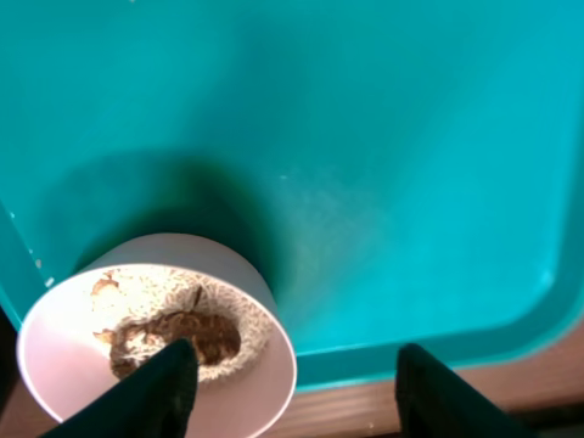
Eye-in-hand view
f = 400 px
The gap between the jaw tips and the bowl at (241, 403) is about 13 cm.
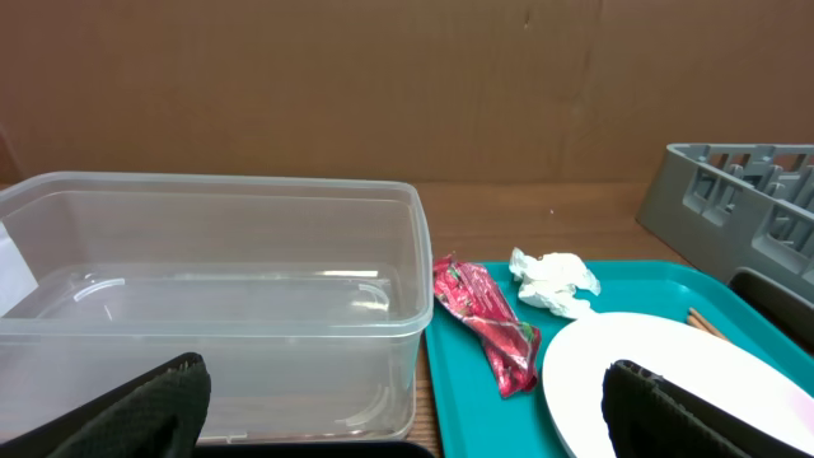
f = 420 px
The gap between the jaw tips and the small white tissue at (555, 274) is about 32 cm.
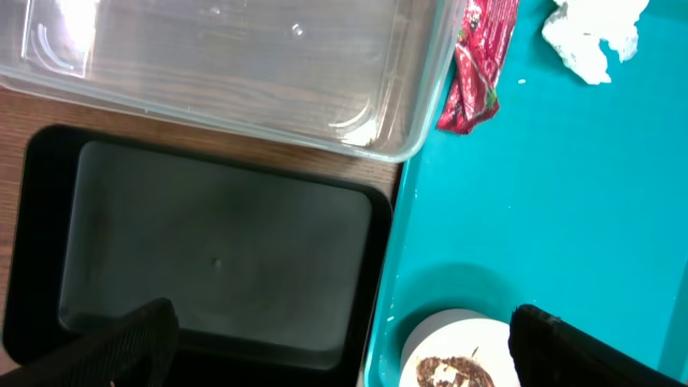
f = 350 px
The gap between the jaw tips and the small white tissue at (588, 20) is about 31 cm.
